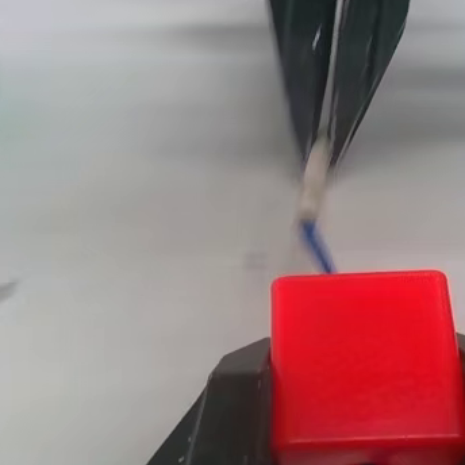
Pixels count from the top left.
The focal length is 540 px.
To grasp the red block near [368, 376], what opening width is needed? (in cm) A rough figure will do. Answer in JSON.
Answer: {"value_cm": 3}
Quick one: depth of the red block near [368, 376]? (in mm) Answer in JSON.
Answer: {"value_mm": 80}
